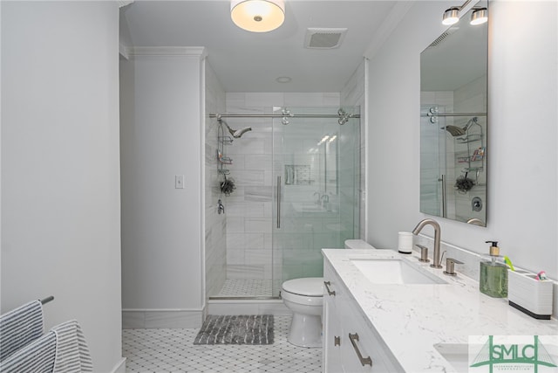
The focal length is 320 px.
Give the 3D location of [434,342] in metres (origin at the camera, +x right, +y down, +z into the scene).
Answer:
(0.36, 0.36, 0.74)

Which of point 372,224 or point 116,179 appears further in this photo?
point 372,224

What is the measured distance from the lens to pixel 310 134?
2902mm

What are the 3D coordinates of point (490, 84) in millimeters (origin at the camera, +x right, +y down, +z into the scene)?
(804, -388, 1224)

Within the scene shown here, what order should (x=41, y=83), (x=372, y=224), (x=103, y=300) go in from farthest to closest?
1. (x=372, y=224)
2. (x=103, y=300)
3. (x=41, y=83)

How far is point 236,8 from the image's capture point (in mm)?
1756

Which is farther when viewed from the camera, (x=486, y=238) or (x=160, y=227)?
(x=160, y=227)

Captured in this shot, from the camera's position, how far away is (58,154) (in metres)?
1.32

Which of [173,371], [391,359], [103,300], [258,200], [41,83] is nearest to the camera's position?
[391,359]

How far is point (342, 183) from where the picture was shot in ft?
9.61

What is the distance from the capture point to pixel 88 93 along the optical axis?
1.53 meters

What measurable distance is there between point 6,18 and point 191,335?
90.0 inches

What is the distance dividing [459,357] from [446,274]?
2.18 ft

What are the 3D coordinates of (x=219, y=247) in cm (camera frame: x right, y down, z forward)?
(-66, 67, 354)

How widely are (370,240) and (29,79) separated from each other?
7.97ft

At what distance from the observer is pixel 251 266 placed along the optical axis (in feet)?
13.0

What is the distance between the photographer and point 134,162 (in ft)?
8.78

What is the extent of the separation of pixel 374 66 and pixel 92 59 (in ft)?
6.53

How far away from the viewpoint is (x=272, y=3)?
5.65 ft

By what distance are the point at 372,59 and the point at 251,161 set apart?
6.10 ft

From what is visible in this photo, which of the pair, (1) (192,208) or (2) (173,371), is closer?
(2) (173,371)

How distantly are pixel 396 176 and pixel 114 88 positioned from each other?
180cm

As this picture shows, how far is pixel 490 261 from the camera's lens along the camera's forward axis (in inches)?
43.8
